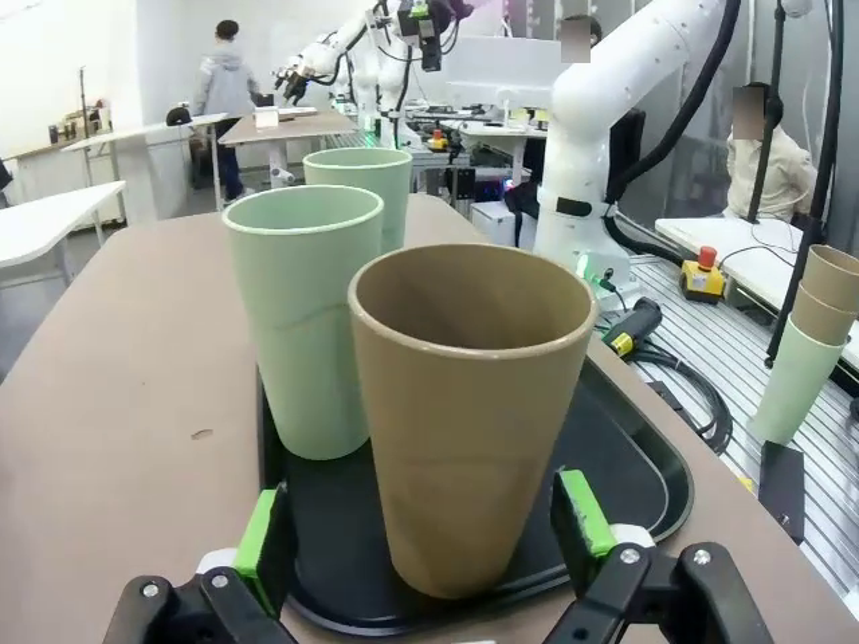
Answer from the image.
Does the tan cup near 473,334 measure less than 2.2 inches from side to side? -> no
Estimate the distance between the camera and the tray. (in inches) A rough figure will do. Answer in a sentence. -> It's roughly 9 inches from the lens.
